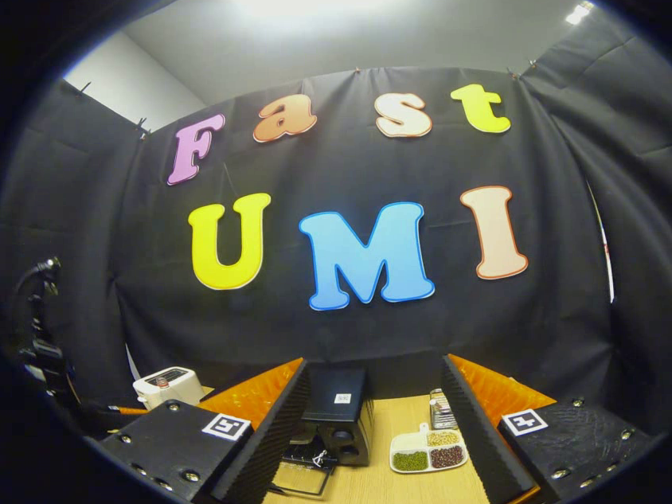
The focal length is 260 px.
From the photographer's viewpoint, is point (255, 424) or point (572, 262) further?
point (572, 262)

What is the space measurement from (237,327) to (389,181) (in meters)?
0.713

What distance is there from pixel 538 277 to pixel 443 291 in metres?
0.338

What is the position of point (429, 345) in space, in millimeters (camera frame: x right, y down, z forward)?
(260, 306, 646)

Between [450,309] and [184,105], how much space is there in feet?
8.391

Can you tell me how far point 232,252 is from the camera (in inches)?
30.65

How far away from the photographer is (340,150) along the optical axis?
2.673ft

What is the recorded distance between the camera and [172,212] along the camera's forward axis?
0.832m

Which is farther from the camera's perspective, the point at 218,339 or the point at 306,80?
the point at 306,80

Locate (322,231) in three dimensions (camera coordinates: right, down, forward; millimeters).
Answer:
(-40, -69, 755)

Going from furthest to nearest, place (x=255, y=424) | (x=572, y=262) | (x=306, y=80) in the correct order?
(x=306, y=80)
(x=572, y=262)
(x=255, y=424)

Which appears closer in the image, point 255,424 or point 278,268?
point 255,424

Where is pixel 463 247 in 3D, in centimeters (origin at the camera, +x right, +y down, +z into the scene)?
(37.7, -1.7, 68.9)

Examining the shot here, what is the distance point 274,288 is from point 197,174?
61.7 centimetres

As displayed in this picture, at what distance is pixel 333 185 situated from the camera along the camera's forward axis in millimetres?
787

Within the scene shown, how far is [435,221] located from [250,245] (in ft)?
1.887

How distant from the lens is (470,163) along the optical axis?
0.742 meters

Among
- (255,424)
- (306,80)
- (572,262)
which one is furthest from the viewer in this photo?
(306,80)

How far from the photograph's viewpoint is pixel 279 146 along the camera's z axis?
85.2 cm

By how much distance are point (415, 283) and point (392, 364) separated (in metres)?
0.277

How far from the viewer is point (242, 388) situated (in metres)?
0.104

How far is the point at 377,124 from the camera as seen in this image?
2.703 ft

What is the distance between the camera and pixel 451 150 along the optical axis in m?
0.766
